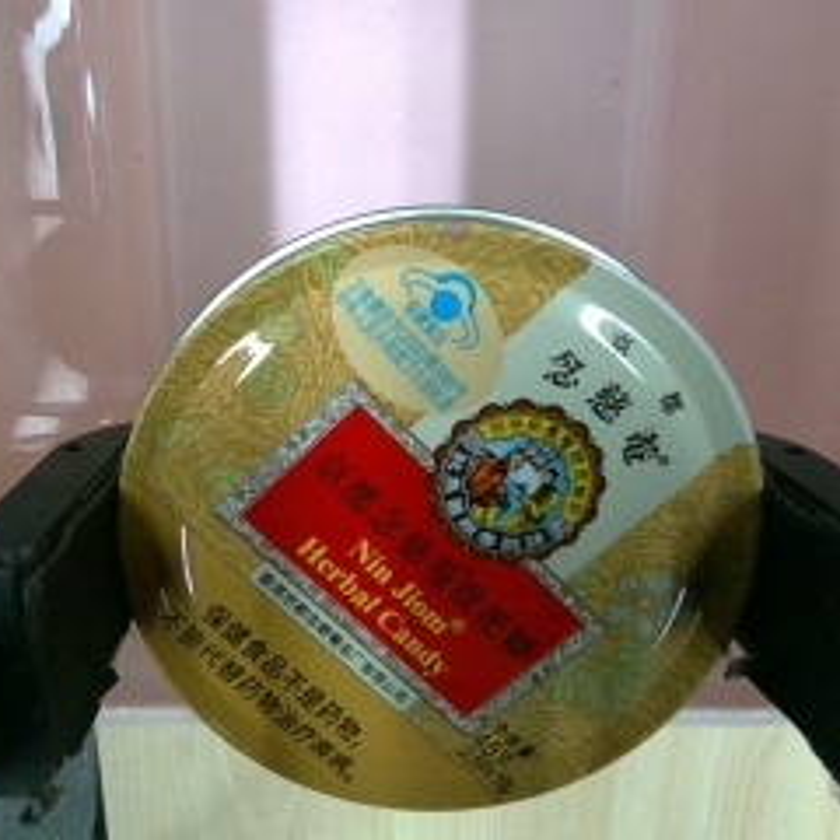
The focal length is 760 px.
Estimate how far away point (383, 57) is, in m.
0.212
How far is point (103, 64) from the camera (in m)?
0.213
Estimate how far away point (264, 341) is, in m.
0.068
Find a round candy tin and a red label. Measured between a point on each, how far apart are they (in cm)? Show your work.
Round candy tin: at (442, 467), depth: about 6.9 cm
Red label: at (460, 610), depth: about 7.3 cm
Offset in the image plane: about 1.4 cm
Depth offset = 7.3 - 6.9 = 0.4 cm
Total distance = sqrt(offset in the image plane^2 + depth offset^2) = sqrt(1.4^2 + 0.4^2) = 1.5 cm
